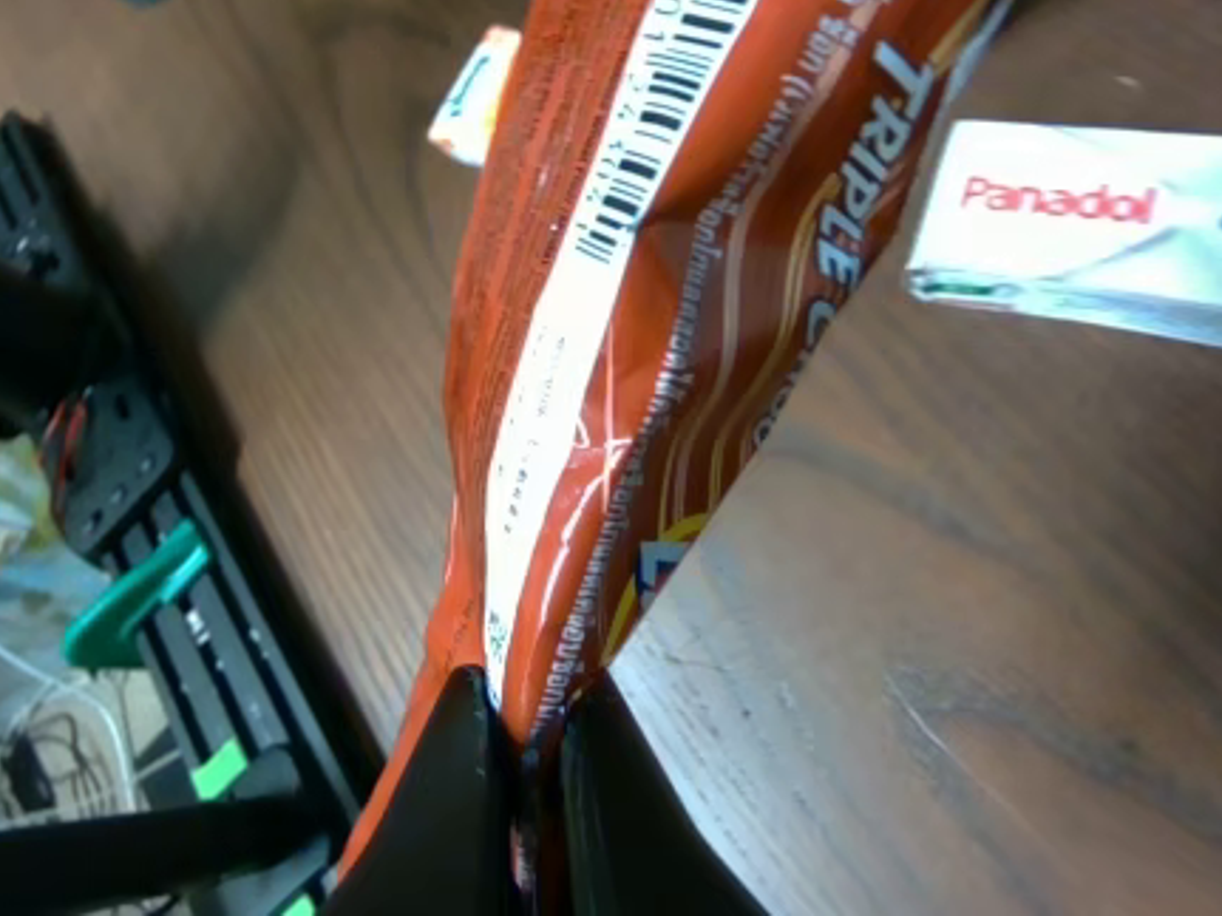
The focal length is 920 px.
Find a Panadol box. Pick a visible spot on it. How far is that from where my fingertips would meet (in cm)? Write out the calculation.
Where the fingertips would meet: pixel (508, 739), depth ≈ 9.5 cm
Panadol box: pixel (1220, 239), depth ≈ 23.0 cm
Ahead = object depth - fingertip depth = 23.0 - 9.5 = 13.5 cm
Right of the fingertips ≈ 17.9 cm
Down from the fingertips ≈ -7.6 cm
Total distance = √(ahead² + right² + down²) = √(13.5² + 17.9² + (-7.6)²) = 23.7 cm
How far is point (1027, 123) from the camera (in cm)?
28.5
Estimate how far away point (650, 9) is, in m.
0.073
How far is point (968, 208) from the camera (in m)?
0.263
